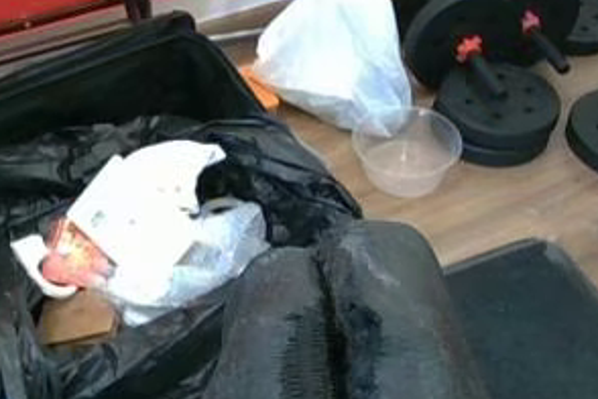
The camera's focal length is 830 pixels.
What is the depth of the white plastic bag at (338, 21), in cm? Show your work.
Real size: about 21.0 cm
Opposite edges: (269, 25), (393, 19)
Apparent size = sqrt((393 - 269)^2 + (25 - 19)^2) = 124 px
Distance = focal length * real size / apparent size = 830 * 21.0 / 124 = 140.6 cm
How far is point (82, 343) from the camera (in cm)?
94.7
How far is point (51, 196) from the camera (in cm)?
105.2
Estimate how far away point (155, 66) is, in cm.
112.9
